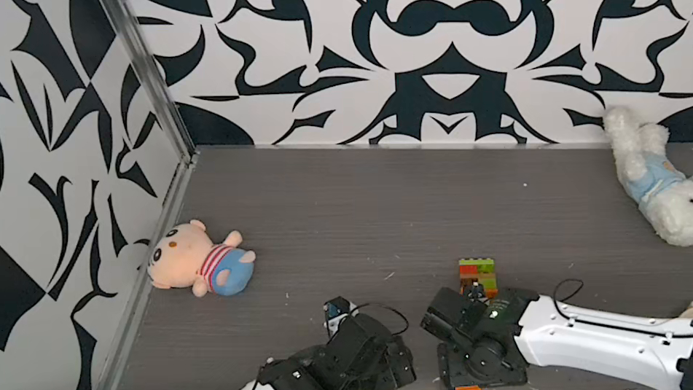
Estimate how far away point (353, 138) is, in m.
1.25
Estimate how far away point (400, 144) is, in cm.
128.0
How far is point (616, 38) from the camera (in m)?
1.08
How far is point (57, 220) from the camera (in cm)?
85.1
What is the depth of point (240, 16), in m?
1.02
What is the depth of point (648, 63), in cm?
112.5
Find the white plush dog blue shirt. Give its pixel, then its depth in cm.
(675, 202), 102.0 cm
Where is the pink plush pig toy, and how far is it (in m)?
(182, 254), 0.949 m
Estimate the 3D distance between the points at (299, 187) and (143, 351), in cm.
44.1
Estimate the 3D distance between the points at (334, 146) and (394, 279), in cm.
39.2
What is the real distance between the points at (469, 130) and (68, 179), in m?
0.77
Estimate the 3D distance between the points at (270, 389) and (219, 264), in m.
0.43
